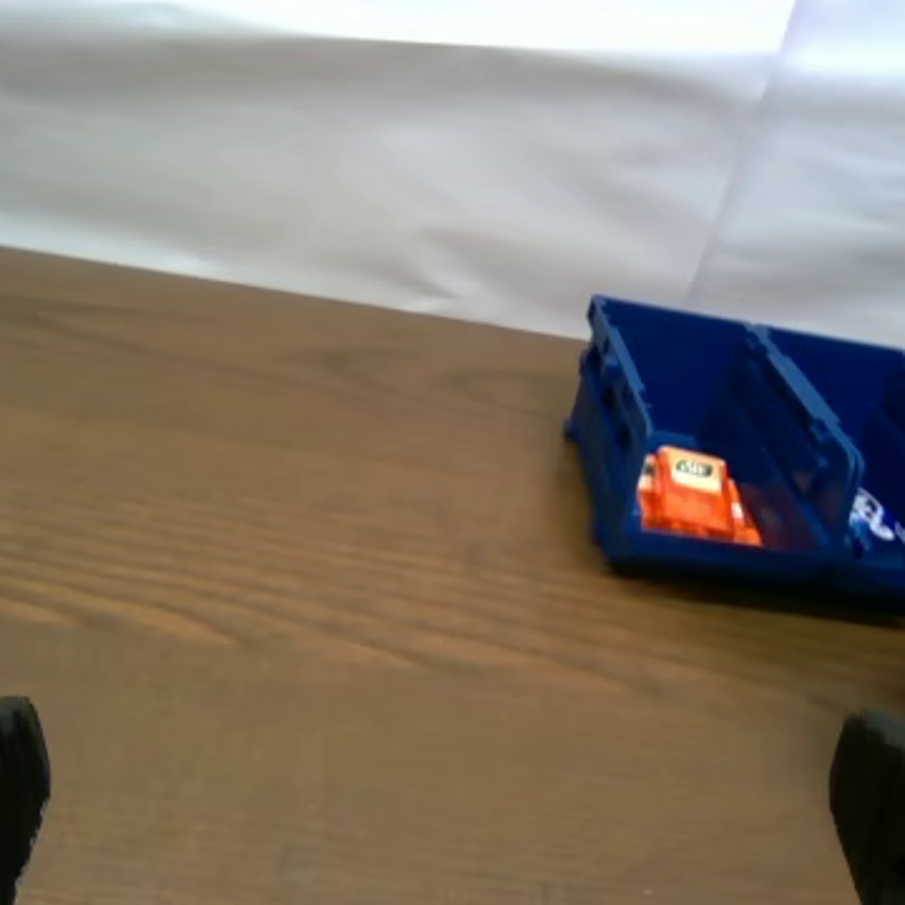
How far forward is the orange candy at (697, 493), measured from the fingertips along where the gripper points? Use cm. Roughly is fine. 29cm.
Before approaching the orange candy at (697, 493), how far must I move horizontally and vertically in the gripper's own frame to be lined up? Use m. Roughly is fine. Right: 0.12m, then down: 0.12m.
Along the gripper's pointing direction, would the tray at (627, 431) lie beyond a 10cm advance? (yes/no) Yes.
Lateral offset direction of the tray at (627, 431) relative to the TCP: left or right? Right.
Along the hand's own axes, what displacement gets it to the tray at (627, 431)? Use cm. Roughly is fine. Right: 8cm, then down: 9cm, then forward: 28cm.
